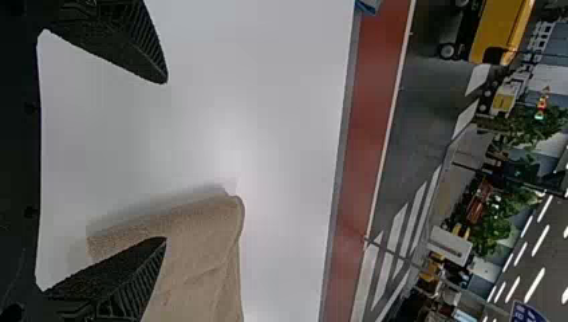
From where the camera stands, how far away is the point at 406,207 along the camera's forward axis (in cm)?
464.5

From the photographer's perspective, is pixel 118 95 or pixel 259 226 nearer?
pixel 118 95

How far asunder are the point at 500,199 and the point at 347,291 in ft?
28.356

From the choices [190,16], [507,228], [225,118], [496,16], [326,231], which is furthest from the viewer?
[507,228]

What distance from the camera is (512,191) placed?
9.541 m

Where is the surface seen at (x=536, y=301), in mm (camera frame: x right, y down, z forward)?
(6349, 3557, 7241)

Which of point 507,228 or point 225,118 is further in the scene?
point 507,228

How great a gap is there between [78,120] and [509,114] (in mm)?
9570

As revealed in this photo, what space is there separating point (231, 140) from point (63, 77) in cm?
18.1

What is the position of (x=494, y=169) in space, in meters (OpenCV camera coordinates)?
(5.568, 0.262, 7.589)

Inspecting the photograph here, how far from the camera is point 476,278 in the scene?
996.5cm

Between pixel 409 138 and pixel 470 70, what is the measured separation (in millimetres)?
2612

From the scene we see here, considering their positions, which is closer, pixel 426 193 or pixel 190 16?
pixel 190 16

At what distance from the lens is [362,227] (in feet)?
11.181

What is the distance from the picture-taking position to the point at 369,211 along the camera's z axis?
11.173 feet

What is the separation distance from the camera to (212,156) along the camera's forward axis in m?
0.346

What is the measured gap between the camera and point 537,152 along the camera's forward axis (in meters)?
8.245

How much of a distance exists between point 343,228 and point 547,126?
7.343 metres

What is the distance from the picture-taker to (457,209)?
353.12 inches

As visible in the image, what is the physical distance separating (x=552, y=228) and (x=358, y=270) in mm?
7552

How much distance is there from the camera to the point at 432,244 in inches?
269.27

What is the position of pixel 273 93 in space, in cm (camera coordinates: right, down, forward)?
(-1.4, -9.0, 39.2)

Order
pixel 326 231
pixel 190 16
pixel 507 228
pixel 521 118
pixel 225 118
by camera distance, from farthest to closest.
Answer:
pixel 507 228
pixel 521 118
pixel 326 231
pixel 225 118
pixel 190 16
